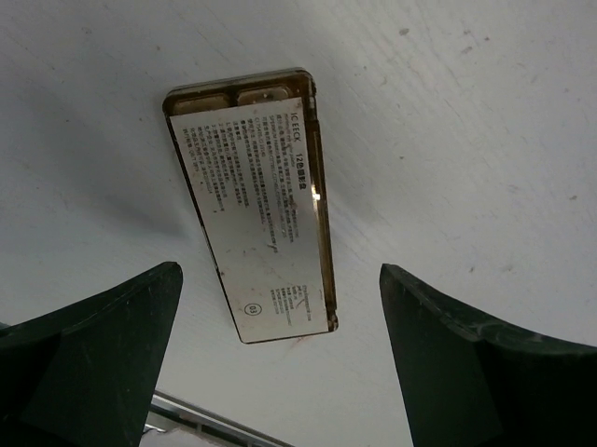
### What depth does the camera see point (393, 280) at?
12.5 cm

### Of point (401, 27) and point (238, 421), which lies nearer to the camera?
point (401, 27)

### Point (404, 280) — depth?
11.7 cm

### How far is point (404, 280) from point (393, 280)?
0.9 cm

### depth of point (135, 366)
10.8 cm

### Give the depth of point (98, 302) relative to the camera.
9.8 cm

